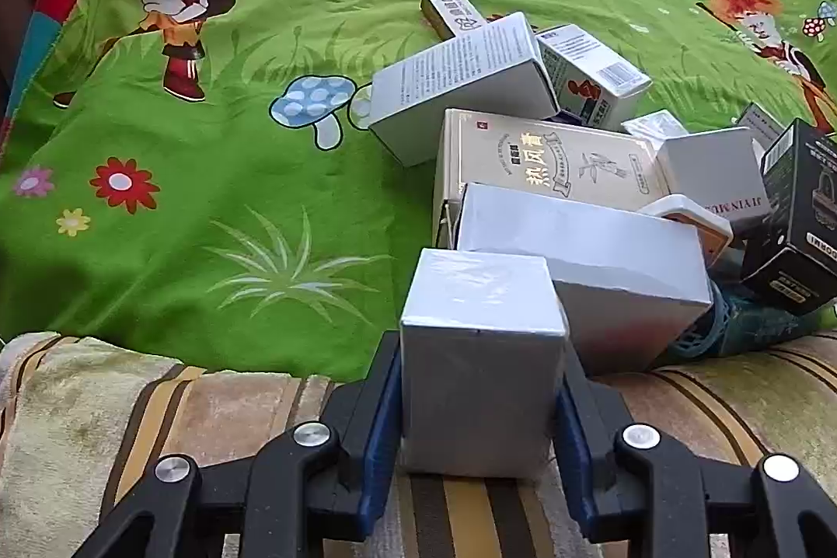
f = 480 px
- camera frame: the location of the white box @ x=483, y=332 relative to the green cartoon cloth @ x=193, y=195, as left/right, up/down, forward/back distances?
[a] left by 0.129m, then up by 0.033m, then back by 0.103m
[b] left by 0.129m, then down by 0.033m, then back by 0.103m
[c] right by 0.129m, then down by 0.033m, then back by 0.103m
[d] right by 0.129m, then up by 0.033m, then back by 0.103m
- c
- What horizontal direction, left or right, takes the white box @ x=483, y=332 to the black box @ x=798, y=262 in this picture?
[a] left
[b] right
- b
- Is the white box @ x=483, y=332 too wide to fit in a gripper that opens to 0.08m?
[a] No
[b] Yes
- a
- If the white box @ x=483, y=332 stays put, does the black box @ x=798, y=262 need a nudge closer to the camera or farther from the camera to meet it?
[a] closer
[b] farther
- a
